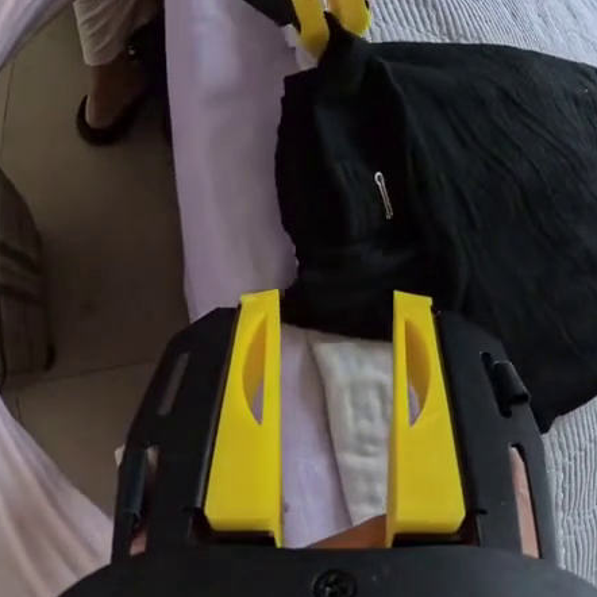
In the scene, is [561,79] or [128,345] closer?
[561,79]

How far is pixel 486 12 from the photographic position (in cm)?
29.6

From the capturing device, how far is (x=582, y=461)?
25.0cm

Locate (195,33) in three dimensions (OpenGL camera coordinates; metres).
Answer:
(-0.075, 0.179, -0.216)

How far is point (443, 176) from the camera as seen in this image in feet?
0.715

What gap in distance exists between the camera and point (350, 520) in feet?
0.646

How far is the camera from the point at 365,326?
0.204m

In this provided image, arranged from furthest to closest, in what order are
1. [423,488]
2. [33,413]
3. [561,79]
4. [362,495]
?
[33,413] → [561,79] → [362,495] → [423,488]

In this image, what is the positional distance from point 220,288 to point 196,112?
110 millimetres

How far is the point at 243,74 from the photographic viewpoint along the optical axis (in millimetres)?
217

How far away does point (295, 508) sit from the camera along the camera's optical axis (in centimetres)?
19.2

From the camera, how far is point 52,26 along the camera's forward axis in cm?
65.5

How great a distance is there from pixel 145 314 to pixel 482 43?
0.658 meters

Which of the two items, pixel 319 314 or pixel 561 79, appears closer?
pixel 319 314

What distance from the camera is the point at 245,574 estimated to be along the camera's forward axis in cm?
4.7

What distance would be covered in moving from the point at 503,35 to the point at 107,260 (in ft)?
2.310

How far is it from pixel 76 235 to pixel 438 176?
2.187ft

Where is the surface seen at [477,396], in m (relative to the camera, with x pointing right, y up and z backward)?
(0.040, -0.022, -0.077)

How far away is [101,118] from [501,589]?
0.775m

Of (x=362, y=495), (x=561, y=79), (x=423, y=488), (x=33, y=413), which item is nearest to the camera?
(x=423, y=488)

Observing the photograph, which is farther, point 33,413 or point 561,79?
point 33,413

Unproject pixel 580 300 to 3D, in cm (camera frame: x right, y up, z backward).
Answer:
(23.1, -0.3, -25.5)

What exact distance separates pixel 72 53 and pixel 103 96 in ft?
0.979
